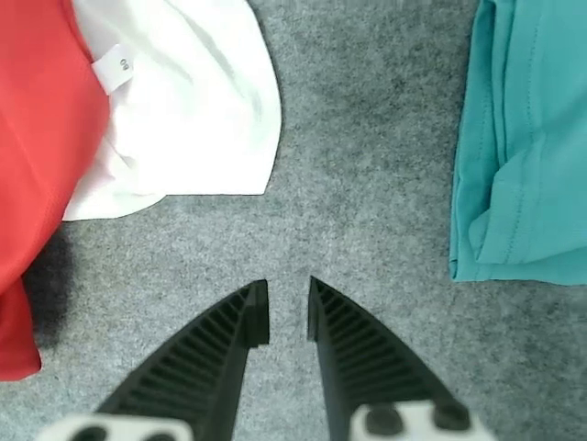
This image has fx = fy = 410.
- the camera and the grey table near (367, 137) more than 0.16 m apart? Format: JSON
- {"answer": true}
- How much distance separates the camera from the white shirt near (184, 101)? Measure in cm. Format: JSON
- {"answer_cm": 19.0}
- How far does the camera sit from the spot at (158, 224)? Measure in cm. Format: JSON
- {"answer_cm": 22.2}
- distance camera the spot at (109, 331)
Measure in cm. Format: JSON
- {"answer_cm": 23.7}
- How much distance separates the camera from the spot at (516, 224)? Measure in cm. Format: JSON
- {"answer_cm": 18.5}
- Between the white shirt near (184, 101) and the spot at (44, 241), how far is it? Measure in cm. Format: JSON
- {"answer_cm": 8.6}
